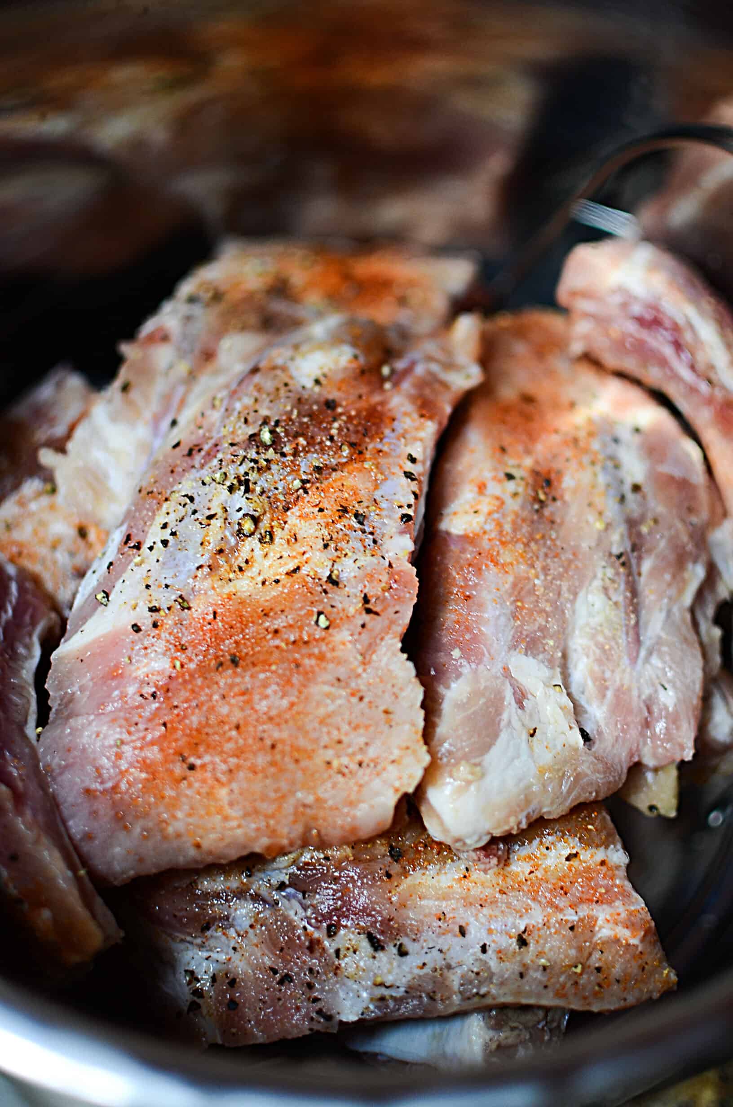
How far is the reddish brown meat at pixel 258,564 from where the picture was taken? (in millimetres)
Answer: 213 mm
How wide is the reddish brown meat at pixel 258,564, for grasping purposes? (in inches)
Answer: 2.6 in
